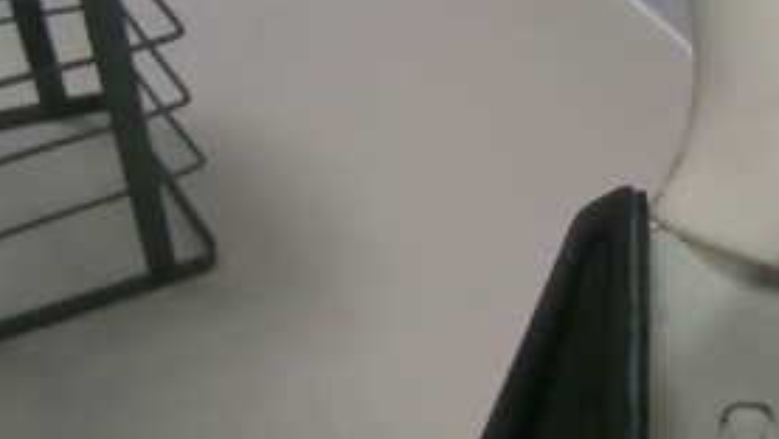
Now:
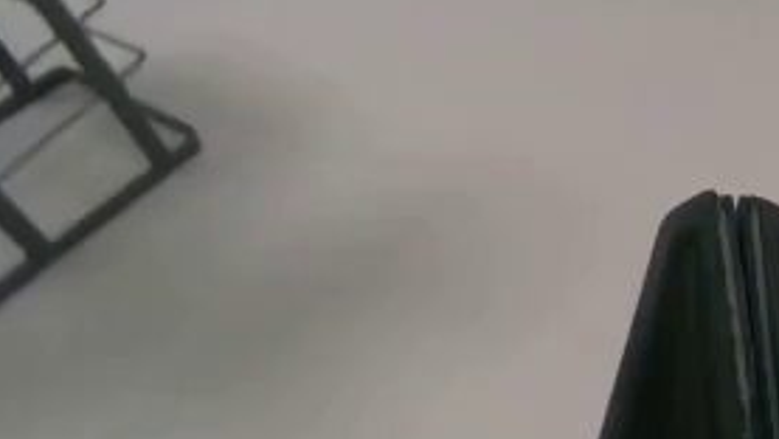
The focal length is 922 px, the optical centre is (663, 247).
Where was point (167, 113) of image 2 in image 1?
[195, 199]
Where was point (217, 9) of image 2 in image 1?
[306, 89]
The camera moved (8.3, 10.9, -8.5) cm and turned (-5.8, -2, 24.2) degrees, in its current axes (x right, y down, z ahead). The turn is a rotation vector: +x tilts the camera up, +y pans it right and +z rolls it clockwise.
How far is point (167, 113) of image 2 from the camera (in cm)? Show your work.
Match in image 1: (195, 199)
Lens distortion: small
With the camera's turn undone = (195, 199) rotated by (5.8, 2, -24.2) degrees = (236, 296)
Shift in y = 296 - 113 = 183 px
Pixels from centre = 296 - 247 = 49 px
Depth = (focal length * move down - pixels from centre * move ahead) / shift = (922 * 10.9 - 49 * (-8.5)) / 183 = (10049.8 - (-416.5)) / 183 = 10466.3 / 183 = 57.2 cm
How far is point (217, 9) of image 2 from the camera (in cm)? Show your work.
Match in image 1: (306, 89)
Lens distortion: small
With the camera's turn undone = (306, 89) rotated by (5.8, 2, -24.2) degrees = (284, 152)
Shift in y = 152 - 9 = 143 px
Pixels from centre = 152 - 247 = -95 px
Depth = (focal length * move down - pixels from centre * move ahead) / shift = (922 * 10.9 - (-95) * (-8.5)) / 143 = (10049.8 - 807.5) / 143 = 9242.3 / 143 = 64.6 cm
